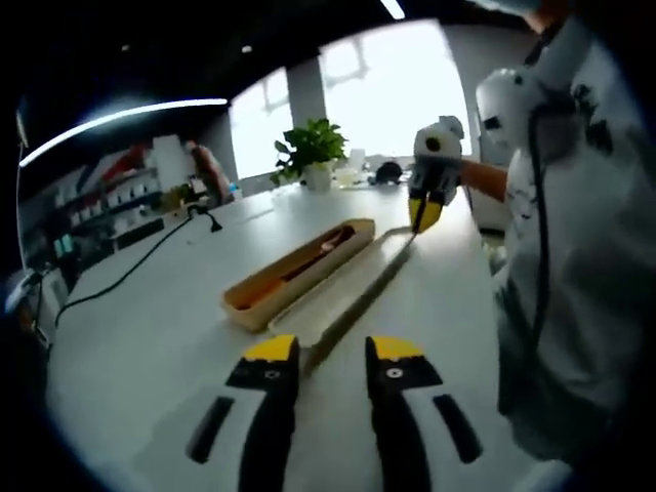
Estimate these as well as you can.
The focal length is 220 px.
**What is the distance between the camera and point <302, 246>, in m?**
Maybe 0.252 m.

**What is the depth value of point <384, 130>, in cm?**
It's 223.8 cm away.

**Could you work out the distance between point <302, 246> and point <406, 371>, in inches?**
It comes to 7.7 in.

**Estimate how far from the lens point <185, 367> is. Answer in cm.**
Depth: 11.6 cm.

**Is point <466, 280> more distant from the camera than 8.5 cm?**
Yes.

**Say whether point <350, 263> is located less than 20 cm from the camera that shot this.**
No.

